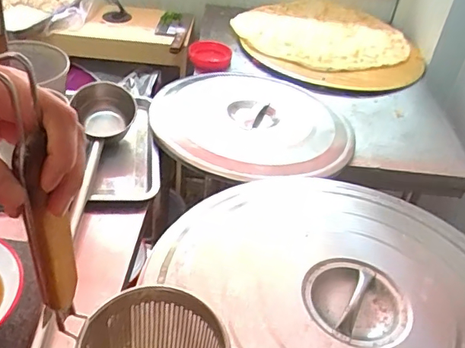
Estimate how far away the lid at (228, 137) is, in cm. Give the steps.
Edges: (147, 111), (355, 146)
Actual size ≈ 43.0 cm
Apparent size = √((355 − 147)² + (146 − 111)²) = 211 px
Focal length ≈ 500 px
Depth = focal length × actual size / apparent size = 500 × 43.0 / 211 = 101.9 cm
